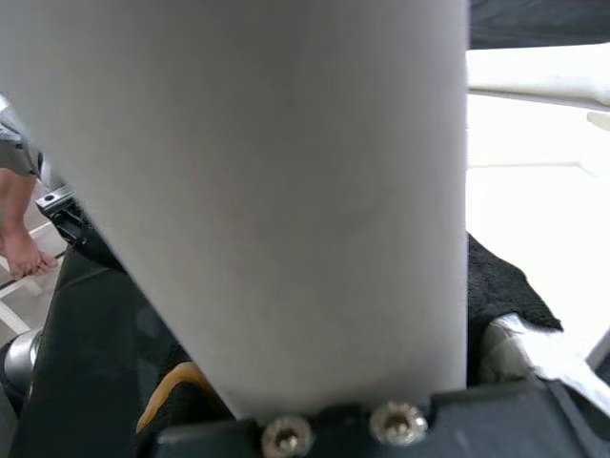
Work out how far the surface at (343, 410) is from the camera's viewpoint. 0.067 m
Not the pixel distance, the real one: how far is the surface at (309, 37) from the surface at (361, 198)? 0.019 m
what is distance of the surface at (313, 174) to the camera 0.045 m
